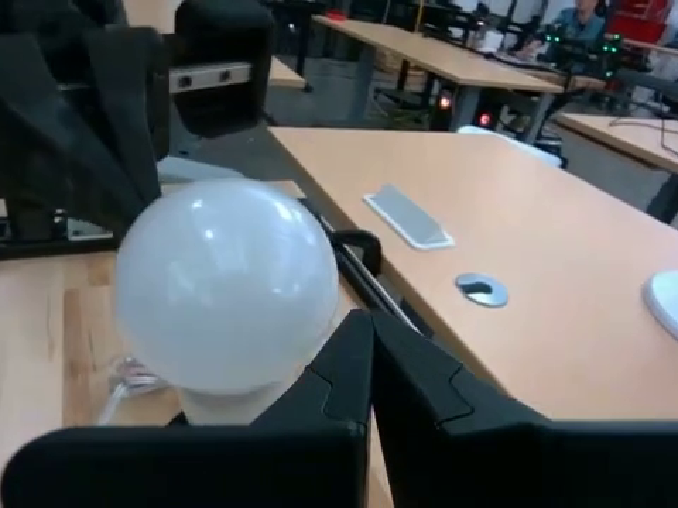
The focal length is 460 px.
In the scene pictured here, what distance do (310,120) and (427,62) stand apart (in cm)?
102.6

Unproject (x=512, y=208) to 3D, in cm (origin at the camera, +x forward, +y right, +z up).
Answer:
(89.5, 33.3, 8.9)

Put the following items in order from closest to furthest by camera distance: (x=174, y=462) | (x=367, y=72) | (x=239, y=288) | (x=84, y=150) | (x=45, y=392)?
(x=174, y=462) → (x=239, y=288) → (x=84, y=150) → (x=45, y=392) → (x=367, y=72)

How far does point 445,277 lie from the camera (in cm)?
64.1

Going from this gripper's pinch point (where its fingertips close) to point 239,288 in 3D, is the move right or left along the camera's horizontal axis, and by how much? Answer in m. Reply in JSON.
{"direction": "left", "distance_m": 0.035}

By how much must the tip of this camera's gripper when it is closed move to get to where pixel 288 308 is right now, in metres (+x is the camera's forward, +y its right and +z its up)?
(0.010, -0.023, 0.004)

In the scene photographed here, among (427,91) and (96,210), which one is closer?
(96,210)

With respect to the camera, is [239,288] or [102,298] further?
[102,298]

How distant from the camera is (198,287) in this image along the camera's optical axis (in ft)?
0.377

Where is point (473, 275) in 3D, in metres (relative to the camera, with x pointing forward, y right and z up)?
(0.658, 0.190, -0.031)

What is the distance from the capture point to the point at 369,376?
0.075m

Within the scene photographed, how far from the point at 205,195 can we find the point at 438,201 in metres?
0.762

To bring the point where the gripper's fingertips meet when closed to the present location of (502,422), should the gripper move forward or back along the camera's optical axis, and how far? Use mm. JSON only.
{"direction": "back", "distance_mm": 49}

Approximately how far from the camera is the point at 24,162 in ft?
0.569

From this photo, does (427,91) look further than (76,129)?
Yes

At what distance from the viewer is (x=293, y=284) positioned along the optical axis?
121 millimetres

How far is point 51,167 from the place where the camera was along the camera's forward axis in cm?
17.2

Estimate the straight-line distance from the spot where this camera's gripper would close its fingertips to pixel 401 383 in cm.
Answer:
3.1

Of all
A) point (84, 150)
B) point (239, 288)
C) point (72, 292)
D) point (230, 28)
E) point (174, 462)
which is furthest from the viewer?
point (72, 292)

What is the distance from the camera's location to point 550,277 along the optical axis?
0.695 metres

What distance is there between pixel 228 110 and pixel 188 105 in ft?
0.070

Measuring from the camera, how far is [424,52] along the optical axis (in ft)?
8.447

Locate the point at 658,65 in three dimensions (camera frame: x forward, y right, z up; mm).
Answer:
(3647, 2530, 1491)

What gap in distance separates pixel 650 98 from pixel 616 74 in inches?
26.90

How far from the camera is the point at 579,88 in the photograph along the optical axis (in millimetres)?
2786

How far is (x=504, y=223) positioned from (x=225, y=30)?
27.73 inches

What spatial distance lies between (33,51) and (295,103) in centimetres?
338.8
